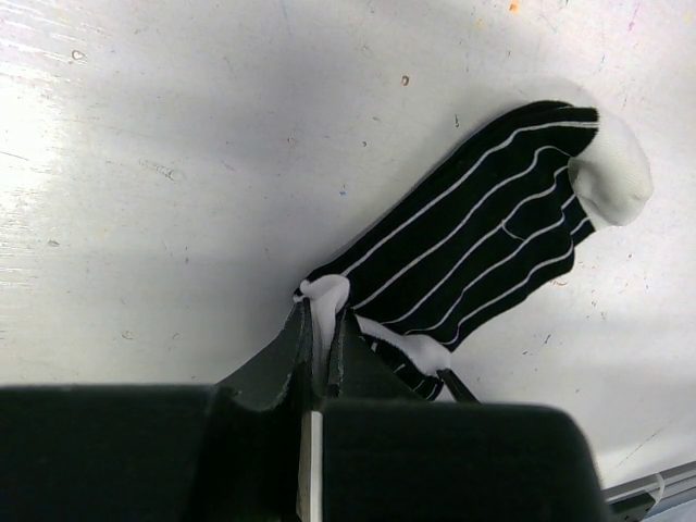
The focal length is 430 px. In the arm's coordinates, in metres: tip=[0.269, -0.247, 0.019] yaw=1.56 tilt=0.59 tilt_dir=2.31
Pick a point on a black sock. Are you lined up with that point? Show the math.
Black sock: pixel (479, 234)
Going straight down, the gripper lands at: (317, 298)
Offset right in the image: about 0.065 m
Offset up in the image: about 0.018 m
Image right, in the arm's axes = (cos(yaw), sin(yaw)) = (cos(1.56), sin(1.56)) = (0.011, 1.000)
Image up, in the arm's axes = (-sin(yaw), cos(yaw)) = (-1.000, 0.011)
Move = offset right * image right + offset up * image up = 0.065 * (0.011, 1.000) + 0.018 * (-1.000, 0.011) = (-0.017, 0.065) m
Target = tip + move = (0.269, -0.247) + (-0.017, 0.065) = (0.252, -0.182) m
Length of the move = sqrt((-0.017)^2 + 0.065^2) = 0.067 m
Lined up (within 0.02 m)? 0.067 >= 0.02, so no
